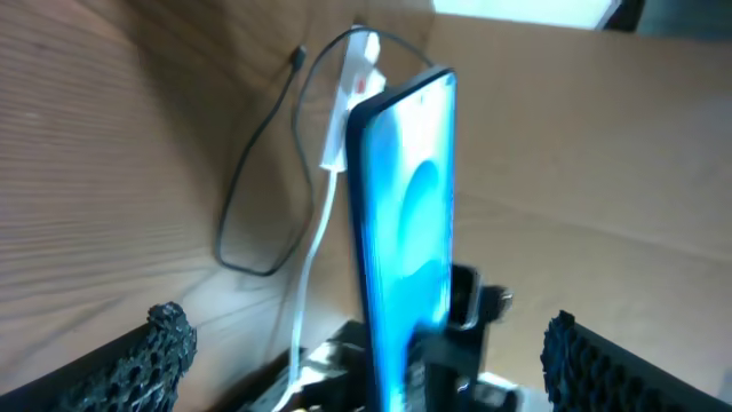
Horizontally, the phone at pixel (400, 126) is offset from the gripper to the right.
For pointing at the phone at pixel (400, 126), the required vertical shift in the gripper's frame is up.
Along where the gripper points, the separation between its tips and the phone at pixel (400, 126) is 0.04 meters.
